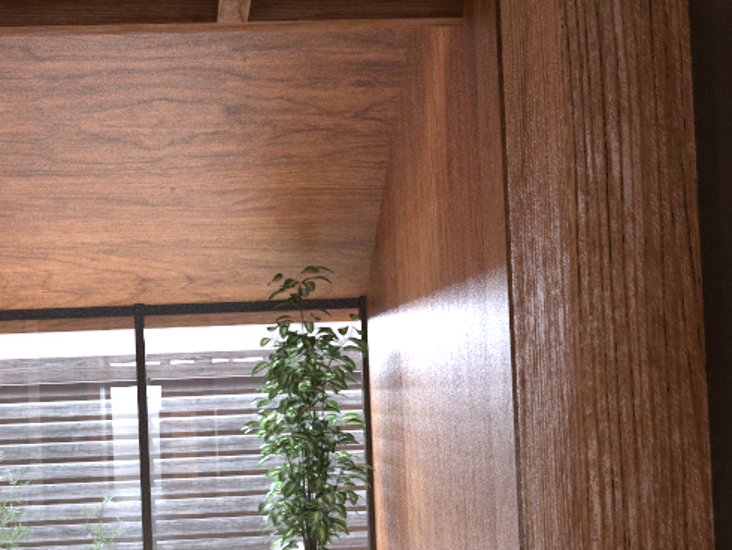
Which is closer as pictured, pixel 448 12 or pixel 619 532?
pixel 619 532

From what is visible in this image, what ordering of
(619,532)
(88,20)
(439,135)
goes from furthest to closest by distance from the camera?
1. (439,135)
2. (88,20)
3. (619,532)

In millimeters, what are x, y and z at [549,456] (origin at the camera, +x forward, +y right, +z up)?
(601, 82, -82)

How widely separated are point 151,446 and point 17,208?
147 cm

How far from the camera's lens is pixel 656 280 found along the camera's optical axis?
565mm

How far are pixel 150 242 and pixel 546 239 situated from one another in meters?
5.90

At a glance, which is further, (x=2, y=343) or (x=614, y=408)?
(x=2, y=343)

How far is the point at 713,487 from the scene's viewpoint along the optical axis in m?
0.56

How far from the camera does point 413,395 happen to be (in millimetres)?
5625

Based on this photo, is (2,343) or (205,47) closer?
(205,47)

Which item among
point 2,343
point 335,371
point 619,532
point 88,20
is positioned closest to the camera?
point 619,532

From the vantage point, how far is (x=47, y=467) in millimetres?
6670

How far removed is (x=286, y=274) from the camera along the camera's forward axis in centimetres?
672

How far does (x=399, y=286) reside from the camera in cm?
588

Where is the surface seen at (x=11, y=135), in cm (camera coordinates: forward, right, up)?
(568, -153, 60)

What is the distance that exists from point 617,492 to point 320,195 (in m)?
5.72

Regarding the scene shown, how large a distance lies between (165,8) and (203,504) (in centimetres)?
317

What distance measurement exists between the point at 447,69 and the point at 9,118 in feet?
6.50

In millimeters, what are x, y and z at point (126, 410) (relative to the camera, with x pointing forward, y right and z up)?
(6750, -1238, -697)

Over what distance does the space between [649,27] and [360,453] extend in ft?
21.0

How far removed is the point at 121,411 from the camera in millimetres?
6749

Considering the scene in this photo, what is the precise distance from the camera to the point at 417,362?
550 cm

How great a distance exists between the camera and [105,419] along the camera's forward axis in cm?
673
